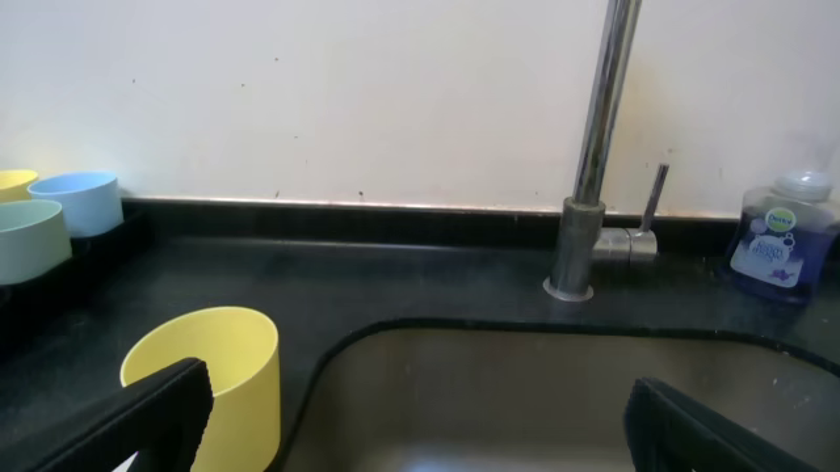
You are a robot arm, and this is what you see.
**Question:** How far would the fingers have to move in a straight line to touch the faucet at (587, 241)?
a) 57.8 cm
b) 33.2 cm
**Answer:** b)

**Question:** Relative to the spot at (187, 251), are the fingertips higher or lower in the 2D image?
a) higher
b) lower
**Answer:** b)

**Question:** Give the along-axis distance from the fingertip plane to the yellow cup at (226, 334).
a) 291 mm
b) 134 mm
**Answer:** b)

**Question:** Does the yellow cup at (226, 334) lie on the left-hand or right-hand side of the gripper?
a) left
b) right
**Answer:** a)

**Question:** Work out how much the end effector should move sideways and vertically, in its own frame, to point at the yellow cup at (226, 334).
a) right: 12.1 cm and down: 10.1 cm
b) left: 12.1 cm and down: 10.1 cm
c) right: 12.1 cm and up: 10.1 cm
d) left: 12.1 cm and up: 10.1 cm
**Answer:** b)

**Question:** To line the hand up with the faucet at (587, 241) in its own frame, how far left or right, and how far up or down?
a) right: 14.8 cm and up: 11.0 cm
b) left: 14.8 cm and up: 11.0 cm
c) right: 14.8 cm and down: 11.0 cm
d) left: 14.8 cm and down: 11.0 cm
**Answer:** c)

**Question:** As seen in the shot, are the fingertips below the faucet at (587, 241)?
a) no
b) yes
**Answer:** b)

